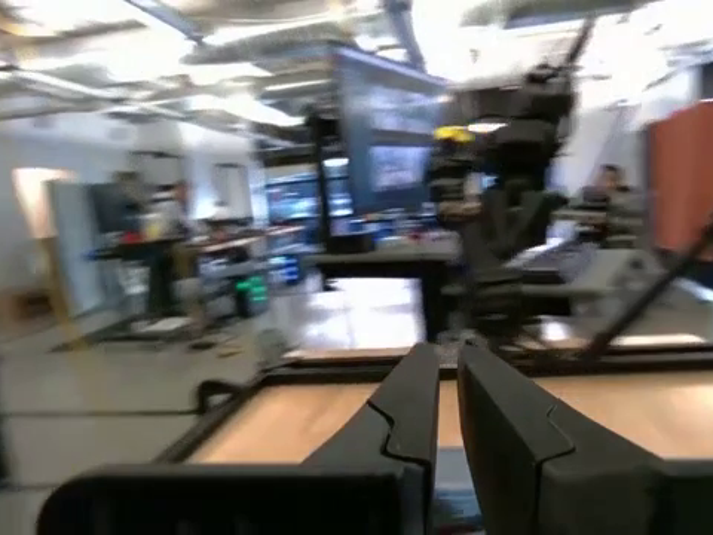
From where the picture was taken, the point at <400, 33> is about 415 centimetres away.
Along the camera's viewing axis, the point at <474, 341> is 73 centimetres out.
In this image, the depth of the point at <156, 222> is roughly 465 centimetres.
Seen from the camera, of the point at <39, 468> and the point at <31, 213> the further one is the point at <31, 213>.
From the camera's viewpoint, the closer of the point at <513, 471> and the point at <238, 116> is the point at <513, 471>.
